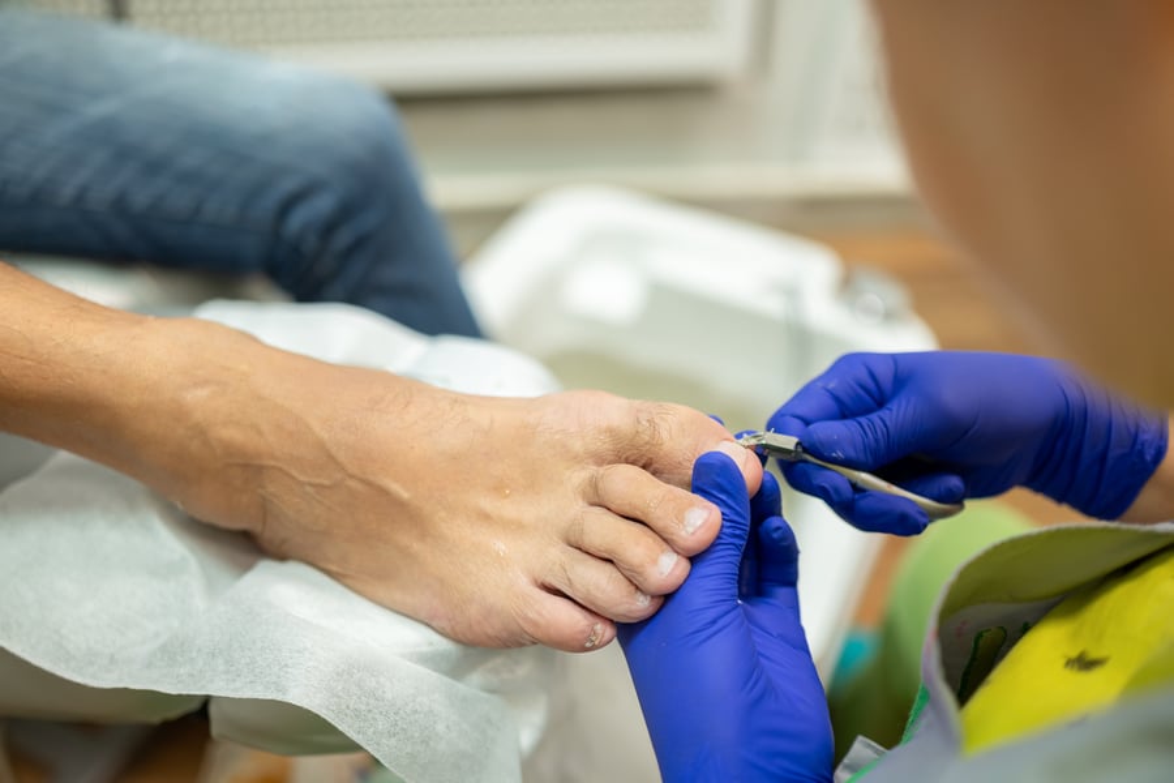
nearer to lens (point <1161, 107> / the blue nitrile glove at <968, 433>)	point <1161, 107>
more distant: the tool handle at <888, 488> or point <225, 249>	point <225, 249>
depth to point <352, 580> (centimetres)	56.7
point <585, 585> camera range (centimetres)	53.4
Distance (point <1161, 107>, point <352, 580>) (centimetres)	35.9
